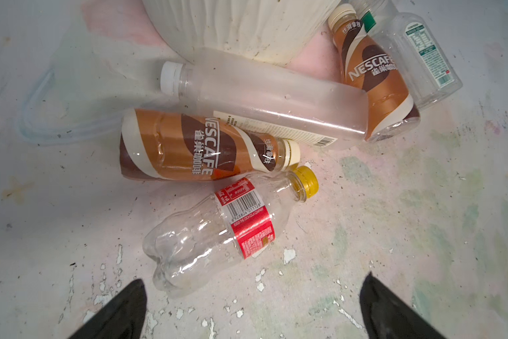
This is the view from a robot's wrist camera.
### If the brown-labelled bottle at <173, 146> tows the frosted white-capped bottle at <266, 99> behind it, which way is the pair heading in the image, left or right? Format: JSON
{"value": "left"}

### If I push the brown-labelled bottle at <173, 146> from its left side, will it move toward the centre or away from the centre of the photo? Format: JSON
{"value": "toward the centre"}

